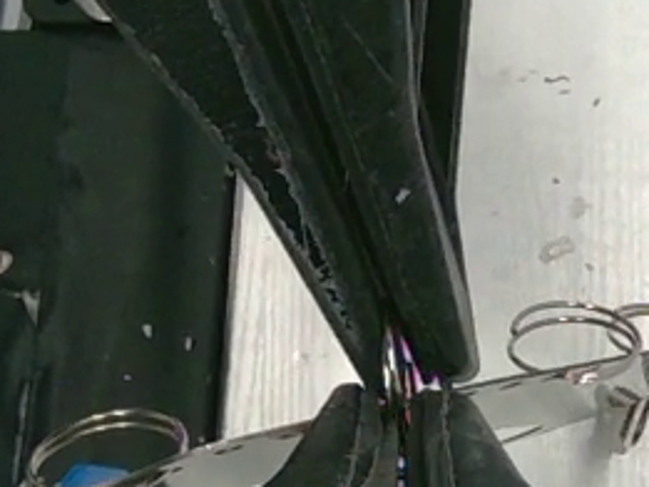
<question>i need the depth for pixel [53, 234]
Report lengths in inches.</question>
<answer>15.0</answer>
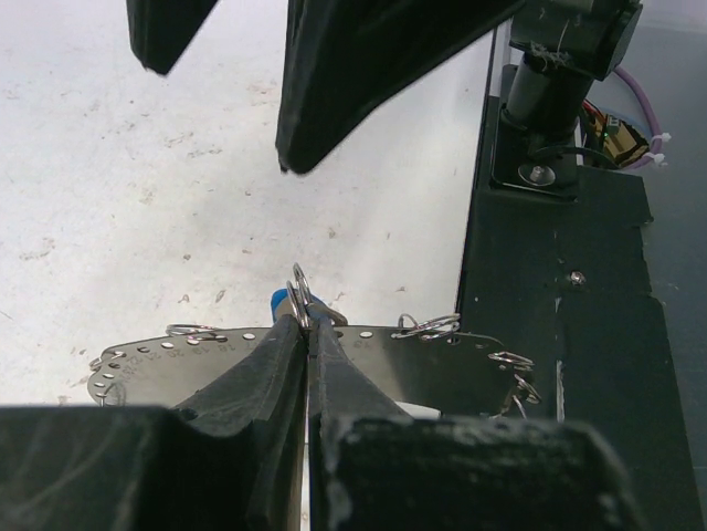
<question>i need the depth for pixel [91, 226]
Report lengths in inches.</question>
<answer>14.0</answer>
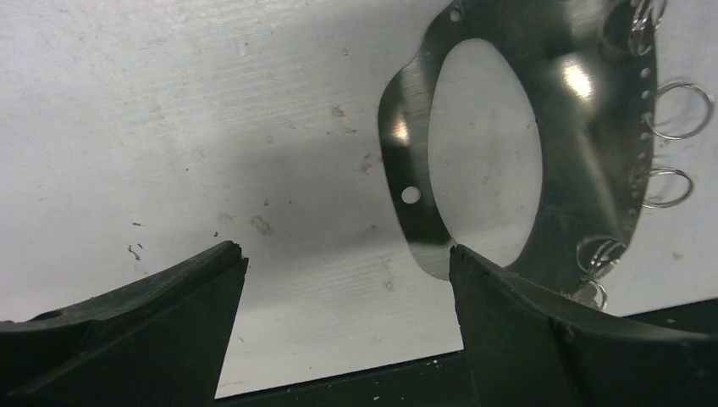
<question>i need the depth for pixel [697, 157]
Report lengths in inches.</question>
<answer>6.7</answer>
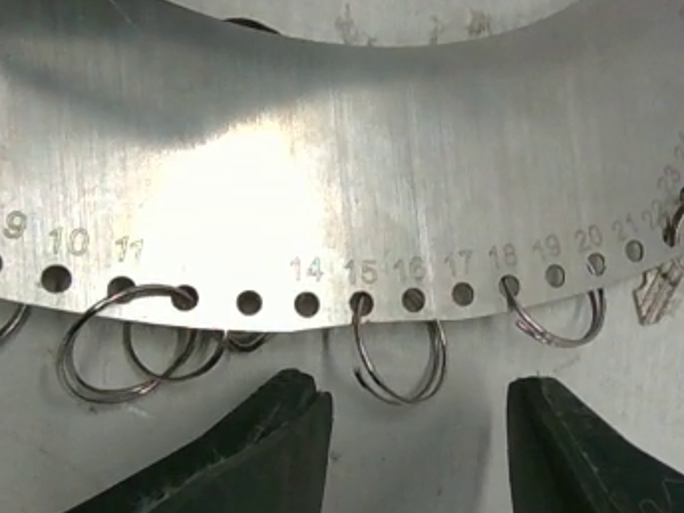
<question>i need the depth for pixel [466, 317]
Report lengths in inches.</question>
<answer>6.4</answer>
